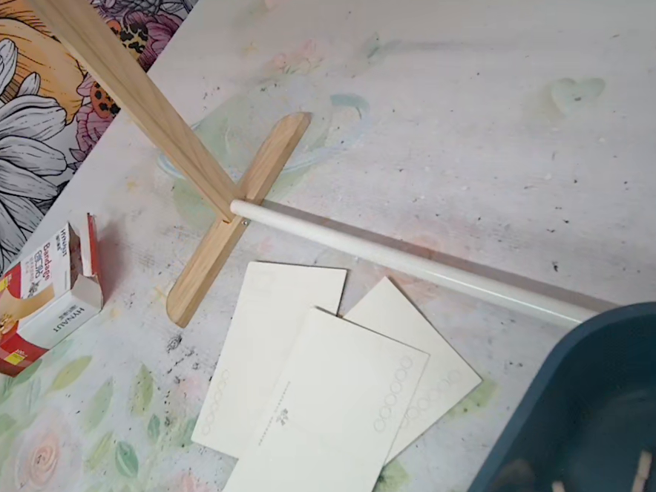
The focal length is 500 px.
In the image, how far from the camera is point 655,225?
318 millimetres

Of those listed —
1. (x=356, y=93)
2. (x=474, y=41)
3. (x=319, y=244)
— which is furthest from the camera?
(x=356, y=93)

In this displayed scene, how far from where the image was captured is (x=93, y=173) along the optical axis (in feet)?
2.072

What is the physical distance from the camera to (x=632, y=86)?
368 millimetres

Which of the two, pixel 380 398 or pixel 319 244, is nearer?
pixel 380 398

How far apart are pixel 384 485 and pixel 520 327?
0.392 ft

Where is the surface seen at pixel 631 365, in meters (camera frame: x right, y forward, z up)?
(0.140, 0.260, -0.052)

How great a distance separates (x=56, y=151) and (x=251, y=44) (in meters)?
0.321

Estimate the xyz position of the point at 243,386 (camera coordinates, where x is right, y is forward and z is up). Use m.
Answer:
(-0.067, 0.375, -0.099)

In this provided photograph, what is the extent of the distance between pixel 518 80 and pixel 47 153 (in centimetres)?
60.3

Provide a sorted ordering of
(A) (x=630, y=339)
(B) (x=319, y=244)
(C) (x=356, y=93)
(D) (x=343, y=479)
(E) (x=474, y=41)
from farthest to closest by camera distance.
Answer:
(C) (x=356, y=93) > (E) (x=474, y=41) > (B) (x=319, y=244) > (D) (x=343, y=479) > (A) (x=630, y=339)

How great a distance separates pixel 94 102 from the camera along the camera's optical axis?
27.46 inches

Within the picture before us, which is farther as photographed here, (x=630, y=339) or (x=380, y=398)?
(x=380, y=398)

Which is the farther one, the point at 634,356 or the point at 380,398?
the point at 380,398

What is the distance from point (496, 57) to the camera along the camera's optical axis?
17.05 inches

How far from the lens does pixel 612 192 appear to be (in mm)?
338

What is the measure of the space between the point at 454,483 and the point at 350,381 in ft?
0.273

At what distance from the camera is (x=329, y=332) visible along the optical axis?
0.366 m

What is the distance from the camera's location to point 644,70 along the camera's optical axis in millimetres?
372

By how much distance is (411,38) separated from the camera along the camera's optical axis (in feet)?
1.606

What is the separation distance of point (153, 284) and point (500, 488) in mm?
353

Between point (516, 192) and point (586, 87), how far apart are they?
3.62 inches

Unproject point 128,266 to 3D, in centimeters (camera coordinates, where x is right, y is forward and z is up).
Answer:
(-21.6, 50.7, -2.0)
